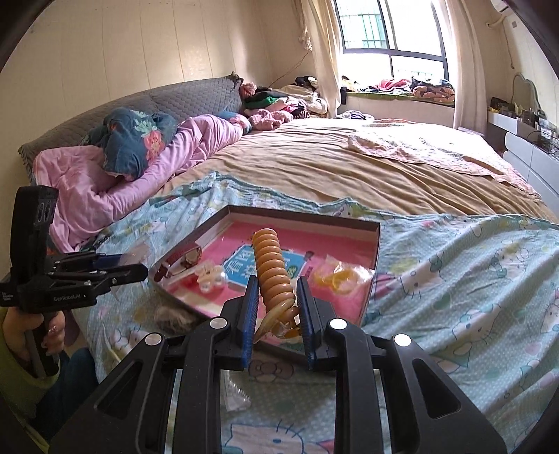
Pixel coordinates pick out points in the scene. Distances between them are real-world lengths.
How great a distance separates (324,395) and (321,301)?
0.138m

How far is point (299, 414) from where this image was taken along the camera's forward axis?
0.467 feet

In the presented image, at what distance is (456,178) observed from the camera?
0.449m

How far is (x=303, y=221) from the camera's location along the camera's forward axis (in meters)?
0.369

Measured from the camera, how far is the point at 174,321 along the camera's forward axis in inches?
9.05

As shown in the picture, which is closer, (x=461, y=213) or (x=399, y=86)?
(x=461, y=213)

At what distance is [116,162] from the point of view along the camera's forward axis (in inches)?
19.56

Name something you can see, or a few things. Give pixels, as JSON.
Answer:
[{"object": "tray", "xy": [376, 244]}, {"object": "orange spiral hair tie", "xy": [273, 269]}]

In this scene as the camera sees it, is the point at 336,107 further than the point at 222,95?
Yes

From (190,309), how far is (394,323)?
0.241 meters

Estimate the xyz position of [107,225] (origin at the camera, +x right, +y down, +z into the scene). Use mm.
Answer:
(-537, -17, 523)

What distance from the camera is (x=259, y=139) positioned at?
46.95 inches

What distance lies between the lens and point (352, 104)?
2.286 metres

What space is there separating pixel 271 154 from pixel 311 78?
2.138 meters

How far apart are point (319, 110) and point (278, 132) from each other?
1.106 metres

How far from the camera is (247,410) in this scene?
0.150 m

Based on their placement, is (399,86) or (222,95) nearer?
(222,95)

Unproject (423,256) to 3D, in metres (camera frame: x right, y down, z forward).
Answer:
(0.217, 0.039, 0.262)
